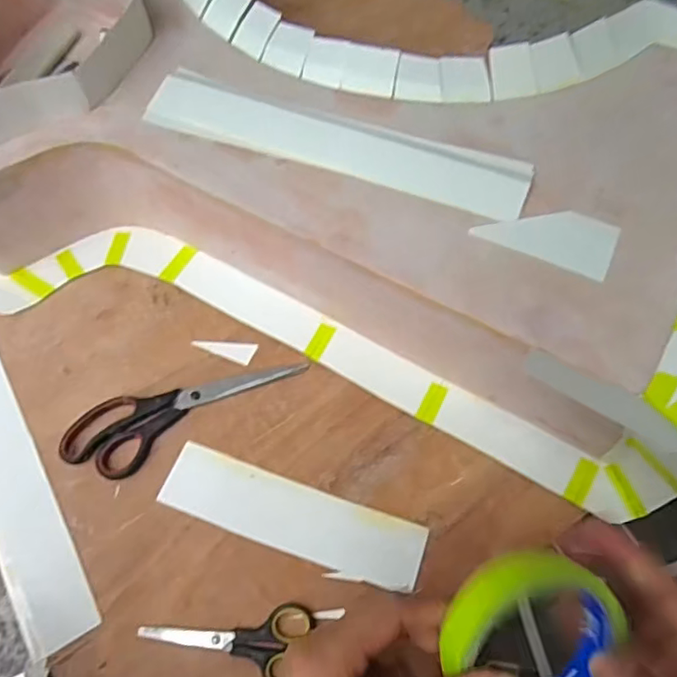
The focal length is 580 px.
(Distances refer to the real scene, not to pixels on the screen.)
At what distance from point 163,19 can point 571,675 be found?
682 mm

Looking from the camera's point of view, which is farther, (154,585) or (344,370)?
(344,370)

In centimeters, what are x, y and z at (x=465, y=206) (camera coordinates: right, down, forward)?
(11.1, -11.5, 50.1)

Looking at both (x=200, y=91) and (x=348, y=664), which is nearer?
(x=348, y=664)

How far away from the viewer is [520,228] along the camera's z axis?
0.485 m

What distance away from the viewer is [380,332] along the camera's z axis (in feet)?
1.880

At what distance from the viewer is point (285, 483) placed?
1.724 ft

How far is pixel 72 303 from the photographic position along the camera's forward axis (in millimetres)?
615

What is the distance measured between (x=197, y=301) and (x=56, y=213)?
6.76 inches

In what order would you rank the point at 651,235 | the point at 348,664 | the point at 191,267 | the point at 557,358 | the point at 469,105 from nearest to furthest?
the point at 348,664
the point at 557,358
the point at 651,235
the point at 469,105
the point at 191,267

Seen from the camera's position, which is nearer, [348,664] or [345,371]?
[348,664]

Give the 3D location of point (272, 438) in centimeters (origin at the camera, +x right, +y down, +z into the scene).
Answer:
(-6.3, 9.5, 54.6)

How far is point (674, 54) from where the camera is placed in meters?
0.588

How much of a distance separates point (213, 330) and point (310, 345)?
104mm

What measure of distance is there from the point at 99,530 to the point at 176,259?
0.953 ft

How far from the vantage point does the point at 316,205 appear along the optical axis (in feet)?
1.652

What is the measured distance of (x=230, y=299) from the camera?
2.024ft

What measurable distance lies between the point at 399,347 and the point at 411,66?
27.4cm

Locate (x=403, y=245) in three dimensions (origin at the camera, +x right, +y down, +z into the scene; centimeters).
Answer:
(5.4, -7.7, 47.6)

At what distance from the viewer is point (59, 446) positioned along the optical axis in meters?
0.533

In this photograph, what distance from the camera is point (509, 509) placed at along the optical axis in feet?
1.698

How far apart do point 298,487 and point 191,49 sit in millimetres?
458

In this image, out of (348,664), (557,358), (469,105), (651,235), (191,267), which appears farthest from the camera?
(191,267)
